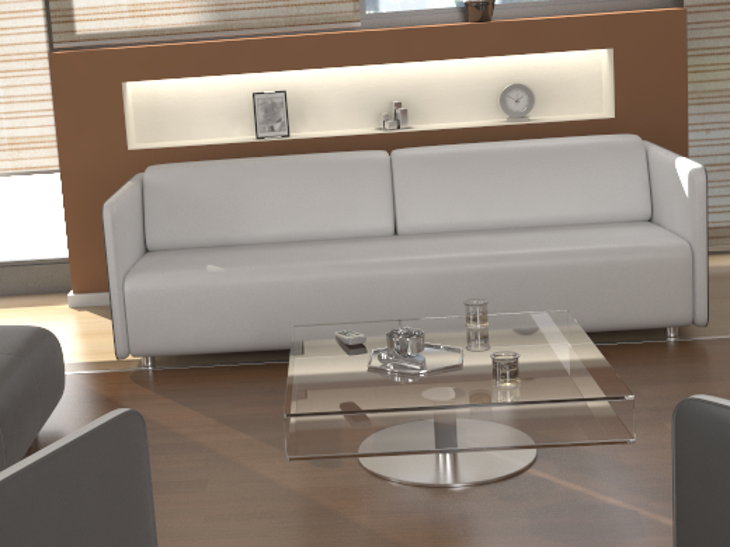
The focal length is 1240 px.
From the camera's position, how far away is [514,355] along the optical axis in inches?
135

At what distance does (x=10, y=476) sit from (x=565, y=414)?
1.73 meters

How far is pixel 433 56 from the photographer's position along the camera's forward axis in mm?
5669

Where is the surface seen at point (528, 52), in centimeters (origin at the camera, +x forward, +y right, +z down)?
(568, 74, -100)

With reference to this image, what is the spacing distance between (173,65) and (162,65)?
5 centimetres

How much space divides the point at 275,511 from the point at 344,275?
1.43m

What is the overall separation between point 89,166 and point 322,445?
2.89 m

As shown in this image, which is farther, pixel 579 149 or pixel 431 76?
pixel 431 76

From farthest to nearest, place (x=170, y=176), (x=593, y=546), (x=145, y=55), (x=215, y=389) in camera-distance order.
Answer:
(x=145, y=55)
(x=170, y=176)
(x=215, y=389)
(x=593, y=546)

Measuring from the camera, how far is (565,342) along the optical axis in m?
3.76

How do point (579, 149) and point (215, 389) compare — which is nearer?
point (215, 389)

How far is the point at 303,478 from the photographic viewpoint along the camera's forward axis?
3.60 meters

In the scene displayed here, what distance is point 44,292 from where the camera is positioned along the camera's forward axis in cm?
617

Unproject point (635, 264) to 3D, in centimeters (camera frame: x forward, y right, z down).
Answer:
(467, 99, -4)

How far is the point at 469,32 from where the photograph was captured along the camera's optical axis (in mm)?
5653

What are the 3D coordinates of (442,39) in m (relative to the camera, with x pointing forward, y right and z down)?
(5.66, 0.35, -1.06)

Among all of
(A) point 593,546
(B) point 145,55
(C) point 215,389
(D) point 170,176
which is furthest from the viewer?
(B) point 145,55

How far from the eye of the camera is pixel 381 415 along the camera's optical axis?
325 cm

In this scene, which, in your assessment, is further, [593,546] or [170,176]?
[170,176]

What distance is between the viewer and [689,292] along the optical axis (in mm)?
4706

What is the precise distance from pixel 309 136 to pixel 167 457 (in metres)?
2.33

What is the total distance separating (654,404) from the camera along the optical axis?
409 cm

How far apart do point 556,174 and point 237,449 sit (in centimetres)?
203
